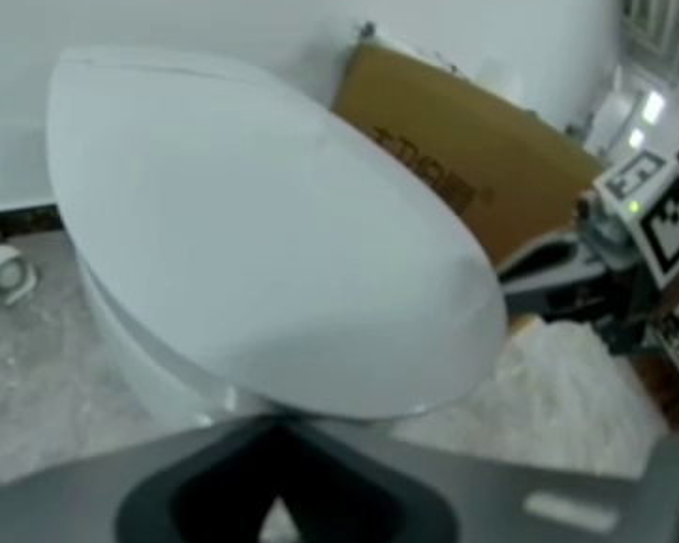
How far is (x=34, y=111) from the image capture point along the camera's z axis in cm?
34.7

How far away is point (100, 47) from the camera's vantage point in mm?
303

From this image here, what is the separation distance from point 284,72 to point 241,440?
879mm

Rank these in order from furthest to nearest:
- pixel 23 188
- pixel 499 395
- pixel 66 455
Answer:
1. pixel 499 395
2. pixel 23 188
3. pixel 66 455

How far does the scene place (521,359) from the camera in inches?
43.67

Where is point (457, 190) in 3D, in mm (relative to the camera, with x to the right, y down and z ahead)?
(273, -182, 638)

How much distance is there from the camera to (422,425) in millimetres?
689

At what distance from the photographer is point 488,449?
28.70 inches

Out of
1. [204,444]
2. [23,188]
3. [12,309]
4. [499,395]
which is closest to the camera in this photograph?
[204,444]

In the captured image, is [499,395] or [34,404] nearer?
[34,404]

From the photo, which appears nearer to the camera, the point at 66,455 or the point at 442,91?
the point at 66,455

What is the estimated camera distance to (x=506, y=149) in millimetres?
544

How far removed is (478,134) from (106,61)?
69.4cm

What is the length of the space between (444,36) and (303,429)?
1335 millimetres

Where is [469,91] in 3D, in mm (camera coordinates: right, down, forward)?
(302, -393, 568)

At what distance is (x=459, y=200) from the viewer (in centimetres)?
63.9

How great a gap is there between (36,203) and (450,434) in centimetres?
127.5

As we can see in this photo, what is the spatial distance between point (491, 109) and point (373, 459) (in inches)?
27.23

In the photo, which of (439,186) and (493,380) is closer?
(439,186)

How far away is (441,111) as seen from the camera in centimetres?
62.3

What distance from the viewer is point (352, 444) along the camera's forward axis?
83 millimetres

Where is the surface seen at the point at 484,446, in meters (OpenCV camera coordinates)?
(0.439, 0.493, 0.731)

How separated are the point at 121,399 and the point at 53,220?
0.550m
